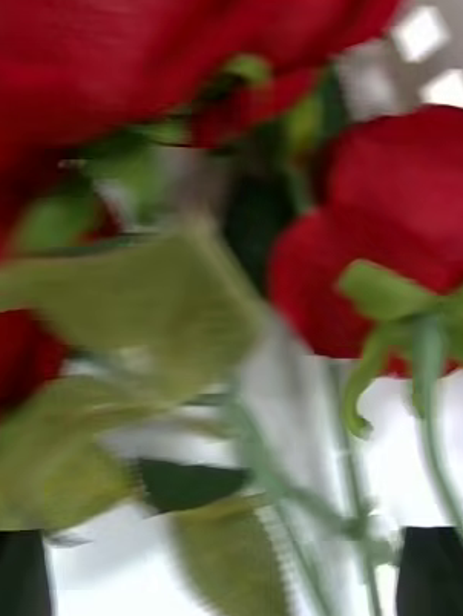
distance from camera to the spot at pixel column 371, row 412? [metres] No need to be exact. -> 0.23 metres
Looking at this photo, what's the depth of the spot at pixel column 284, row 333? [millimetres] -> 224 millimetres
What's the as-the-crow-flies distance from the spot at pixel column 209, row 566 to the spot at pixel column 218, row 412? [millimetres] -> 49 millimetres
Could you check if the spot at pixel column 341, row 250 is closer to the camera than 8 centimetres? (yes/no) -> No
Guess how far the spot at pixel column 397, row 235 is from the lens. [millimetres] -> 150 millimetres
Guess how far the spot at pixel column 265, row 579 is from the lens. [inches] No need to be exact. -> 8 inches
